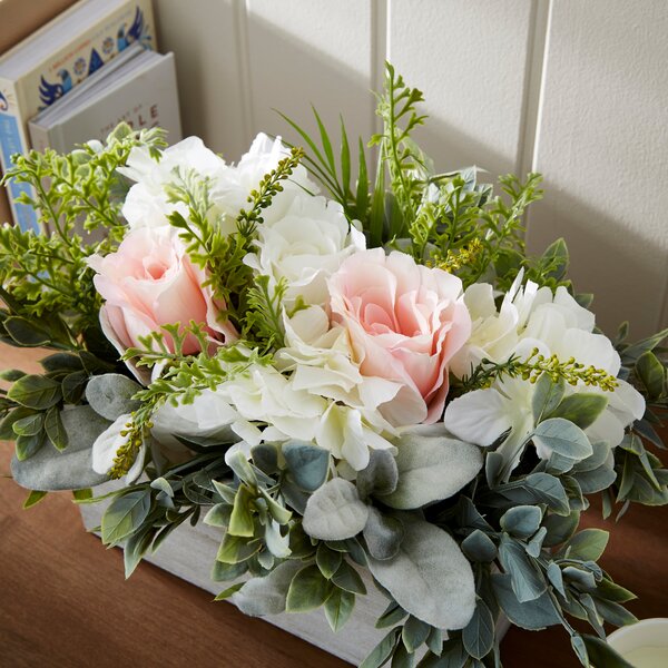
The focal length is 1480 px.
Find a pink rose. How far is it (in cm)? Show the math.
Pixel: (402, 326)
Edges: (371, 251), (438, 418)
Apparent size = √((438 − 371)² + (418 − 251)²) = 180 px
True size ≈ 10.8 cm
Distance from the camera = focal length × true size ÷ apparent size = 1480 × 10.8 ÷ 180 = 88.8 cm
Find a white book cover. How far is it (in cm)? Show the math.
Pixel: (114, 105)
Edges: (30, 136), (175, 81)
Apparent size = √((175 − 30)² + (136 − 81)²) = 155 px
True size ≈ 14.1 cm
Distance from the camera = focal length × true size ÷ apparent size = 1480 × 14.1 ÷ 155 = 134.6 cm
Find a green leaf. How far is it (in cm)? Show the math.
Pixel: (429, 577)
Edges: (404, 522), (465, 625)
Apparent size = √((465 − 404)² + (625 − 522)²) = 120 px
True size ≈ 6.9 cm
Distance from the camera = focal length × true size ÷ apparent size = 1480 × 6.9 ÷ 120 = 85.1 cm
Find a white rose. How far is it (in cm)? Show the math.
Pixel: (306, 247)
Edges: (274, 280), (342, 212)
Apparent size = √((342 − 274)² + (280 − 212)²) = 96 px
True size ≈ 6.0 cm
Distance from the camera = focal length × true size ÷ apparent size = 1480 × 6.0 ÷ 96 = 92.5 cm
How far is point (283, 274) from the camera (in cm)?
90.2
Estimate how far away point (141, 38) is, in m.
1.374
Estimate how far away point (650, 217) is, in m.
1.188
